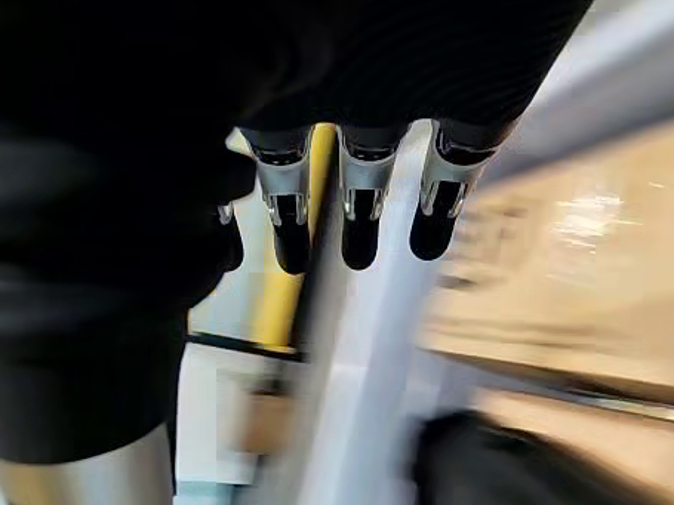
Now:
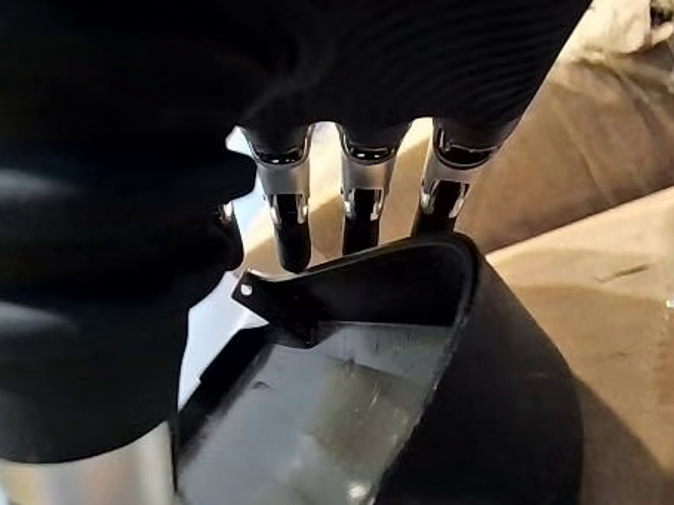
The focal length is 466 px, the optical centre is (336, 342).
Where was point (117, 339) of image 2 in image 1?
on the gripper
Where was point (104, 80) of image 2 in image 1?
on the gripper
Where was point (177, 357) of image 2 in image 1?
on the gripper
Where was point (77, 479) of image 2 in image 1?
on the gripper
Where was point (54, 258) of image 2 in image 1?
on the gripper
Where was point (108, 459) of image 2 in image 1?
on the gripper
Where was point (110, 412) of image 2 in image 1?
on the gripper
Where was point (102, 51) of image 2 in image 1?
on the gripper
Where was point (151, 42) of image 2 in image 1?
on the gripper
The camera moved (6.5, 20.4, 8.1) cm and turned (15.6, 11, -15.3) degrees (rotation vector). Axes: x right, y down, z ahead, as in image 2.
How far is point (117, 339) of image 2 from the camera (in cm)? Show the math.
In image 1: it moves with the camera, so can't triangulate
Depth: about 5.6 cm
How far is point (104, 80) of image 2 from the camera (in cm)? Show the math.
In image 1: it moves with the camera, so can't triangulate
Depth: about 4.2 cm
